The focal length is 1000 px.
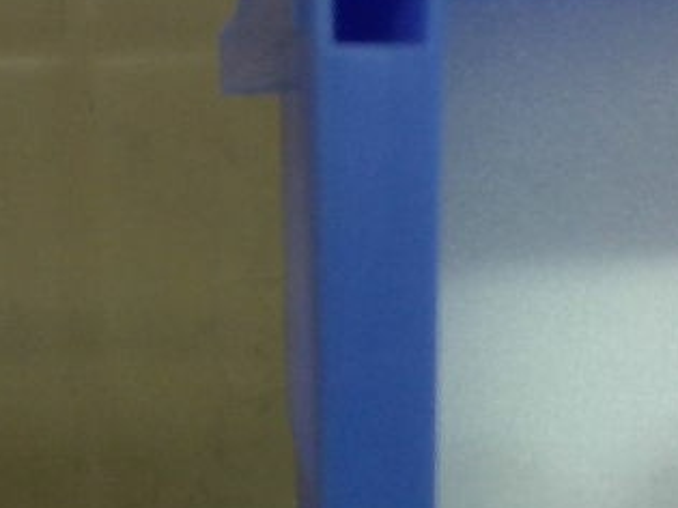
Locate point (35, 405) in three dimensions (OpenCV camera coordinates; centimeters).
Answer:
(-12.7, 6.3, 40.9)

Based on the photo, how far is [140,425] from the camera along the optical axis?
41.7 centimetres

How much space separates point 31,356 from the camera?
40.5 cm

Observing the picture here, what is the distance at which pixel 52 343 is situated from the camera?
0.406m

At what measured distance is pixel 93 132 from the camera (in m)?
0.394

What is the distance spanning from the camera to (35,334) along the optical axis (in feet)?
1.326

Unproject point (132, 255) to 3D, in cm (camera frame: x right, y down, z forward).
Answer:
(-8.4, 0.0, 40.5)

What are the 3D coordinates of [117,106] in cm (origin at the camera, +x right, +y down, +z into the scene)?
(-8.7, -5.7, 39.4)

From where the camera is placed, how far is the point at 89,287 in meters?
0.404

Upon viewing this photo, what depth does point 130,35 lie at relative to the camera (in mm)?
390

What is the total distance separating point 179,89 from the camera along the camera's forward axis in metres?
0.396

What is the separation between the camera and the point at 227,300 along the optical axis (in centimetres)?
41.4
